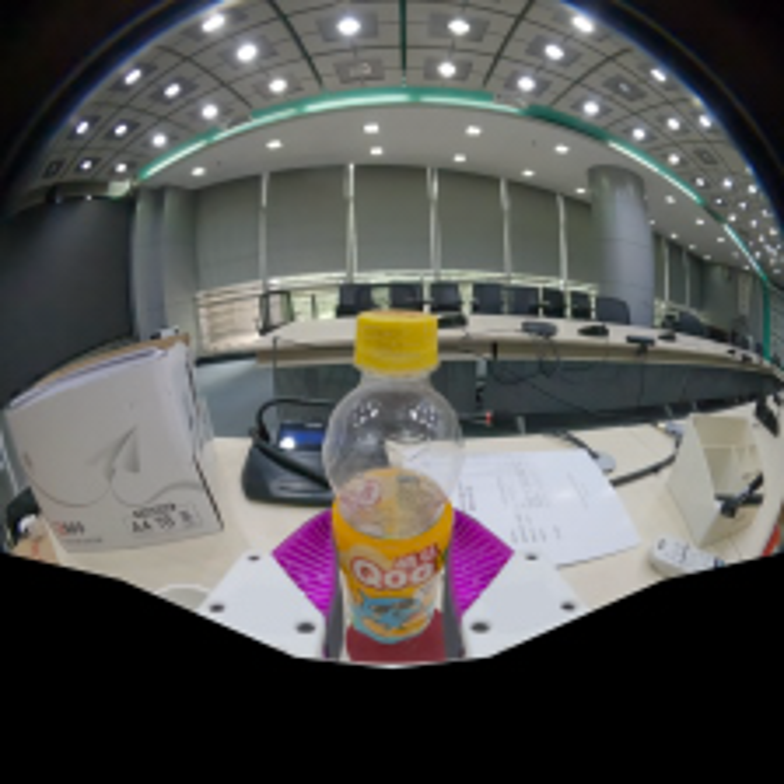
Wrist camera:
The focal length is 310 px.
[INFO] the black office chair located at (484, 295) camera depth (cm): 447.3
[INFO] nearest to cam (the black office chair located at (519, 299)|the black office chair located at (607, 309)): black office chair located at (607, 309)
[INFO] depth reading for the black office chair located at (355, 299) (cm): 415.0
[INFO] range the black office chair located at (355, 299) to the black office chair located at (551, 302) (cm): 351.9
